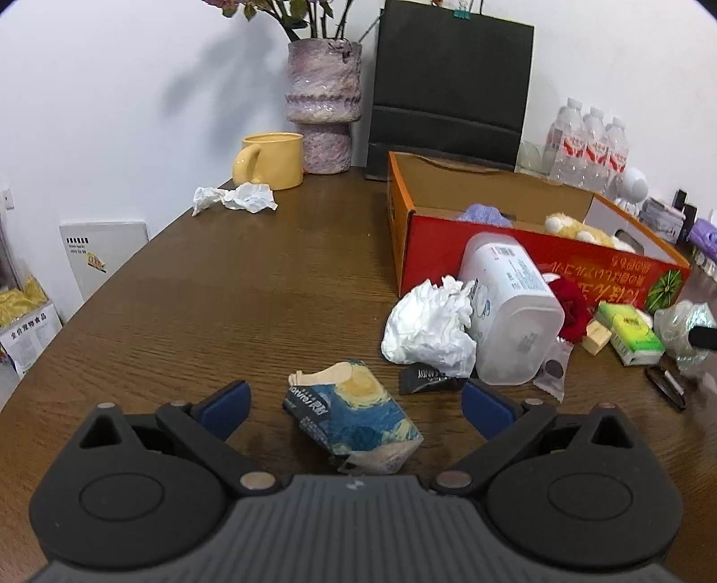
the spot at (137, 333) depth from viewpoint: 21 cm.
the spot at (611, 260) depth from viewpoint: 22 cm.
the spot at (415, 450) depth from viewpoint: 15 cm.
